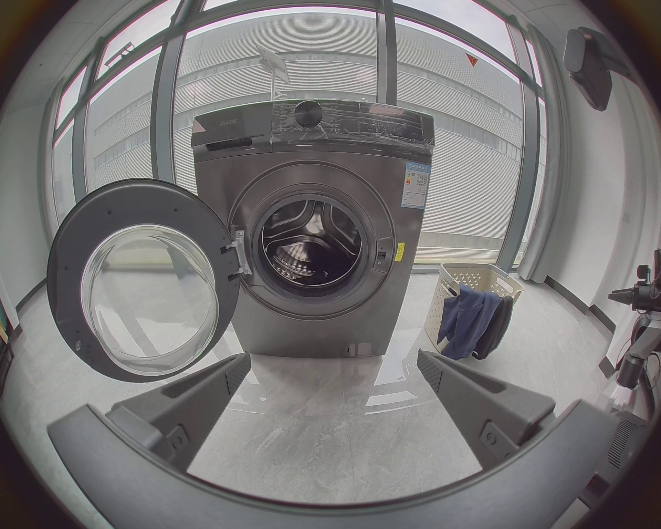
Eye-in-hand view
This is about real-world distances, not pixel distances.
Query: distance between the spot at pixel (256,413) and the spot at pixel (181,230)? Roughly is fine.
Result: Roughly 23 inches.
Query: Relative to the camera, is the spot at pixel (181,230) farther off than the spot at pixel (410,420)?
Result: No.
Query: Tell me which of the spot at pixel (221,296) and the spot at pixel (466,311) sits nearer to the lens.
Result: The spot at pixel (221,296).
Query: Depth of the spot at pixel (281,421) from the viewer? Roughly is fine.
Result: Roughly 18 inches.
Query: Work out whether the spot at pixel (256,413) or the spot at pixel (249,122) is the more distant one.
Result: The spot at pixel (256,413).
